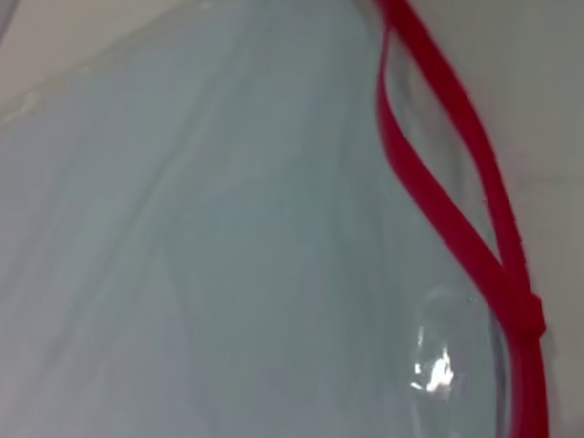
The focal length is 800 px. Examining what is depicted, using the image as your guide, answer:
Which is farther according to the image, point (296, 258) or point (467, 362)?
point (296, 258)

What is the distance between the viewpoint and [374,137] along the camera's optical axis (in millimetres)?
296

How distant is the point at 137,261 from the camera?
31.4cm

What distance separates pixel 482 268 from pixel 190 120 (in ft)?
0.479

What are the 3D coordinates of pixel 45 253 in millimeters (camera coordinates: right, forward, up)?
(-104, 337, -14)

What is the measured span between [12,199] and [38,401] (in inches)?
4.10

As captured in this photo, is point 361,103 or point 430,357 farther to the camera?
point 361,103

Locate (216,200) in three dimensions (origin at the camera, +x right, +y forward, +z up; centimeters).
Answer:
(-3.0, 31.3, 0.7)

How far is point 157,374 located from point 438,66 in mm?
153

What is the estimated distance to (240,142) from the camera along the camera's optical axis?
0.322m

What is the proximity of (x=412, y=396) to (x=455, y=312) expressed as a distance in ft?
0.097

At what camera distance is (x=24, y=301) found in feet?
1.078

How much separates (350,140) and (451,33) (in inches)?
2.19

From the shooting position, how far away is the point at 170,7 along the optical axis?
1.252 feet

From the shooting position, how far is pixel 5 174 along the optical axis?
0.372m

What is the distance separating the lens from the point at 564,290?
242 mm

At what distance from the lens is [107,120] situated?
0.362 m

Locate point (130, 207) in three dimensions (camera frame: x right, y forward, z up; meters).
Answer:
(-0.067, 0.330, 0.005)

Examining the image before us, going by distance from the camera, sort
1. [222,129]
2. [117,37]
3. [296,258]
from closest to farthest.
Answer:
[296,258] → [222,129] → [117,37]

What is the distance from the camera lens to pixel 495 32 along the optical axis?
29.7 centimetres

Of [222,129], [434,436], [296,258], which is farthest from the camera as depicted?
[222,129]

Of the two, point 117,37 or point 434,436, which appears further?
point 117,37

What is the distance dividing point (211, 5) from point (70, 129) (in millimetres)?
86
